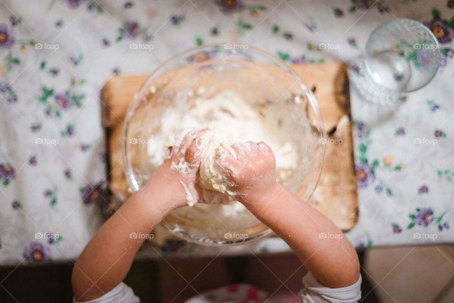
Roughly how far is the spot at (284, 121) from the spot at (83, 200) in the actual scene?
=> Around 29.3 cm.
How far would I have to move to get from the wooden cutting board seen at (332, 111) to the dough seen at (223, 134) in a straight line?
=> Around 15.1 cm.
The glass bowl seen at (257, 94) is how far from the camera?
=> Around 51.6 cm.
What's the camera depth reading for the dough seen at (223, 134)?
=> Around 48.6 cm.
Let me know the depth of the wooden cutting board.
=> Around 52.3 cm.
